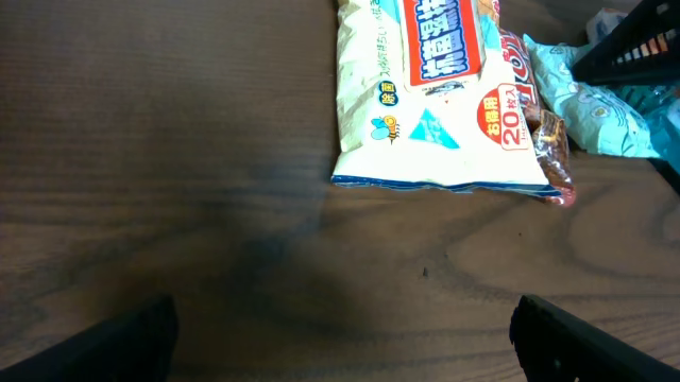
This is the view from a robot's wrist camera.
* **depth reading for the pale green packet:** 24.9 cm
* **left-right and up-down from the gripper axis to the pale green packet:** right 19.5 cm / up 0.4 cm
